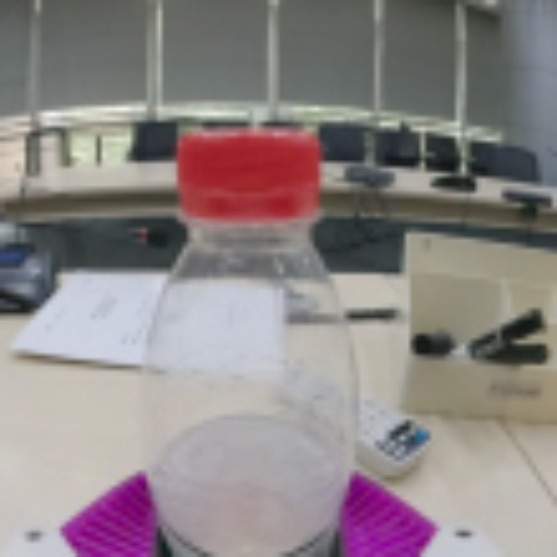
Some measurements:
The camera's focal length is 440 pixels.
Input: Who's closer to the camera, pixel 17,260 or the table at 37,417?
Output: The table at 37,417.
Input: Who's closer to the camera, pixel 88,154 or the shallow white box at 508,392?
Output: The shallow white box at 508,392.
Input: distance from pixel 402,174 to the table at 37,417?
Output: 215.1cm.
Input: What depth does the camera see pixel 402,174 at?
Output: 218.5cm.
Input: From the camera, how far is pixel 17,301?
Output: 49.8cm.
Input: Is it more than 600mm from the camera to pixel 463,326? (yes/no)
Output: No.
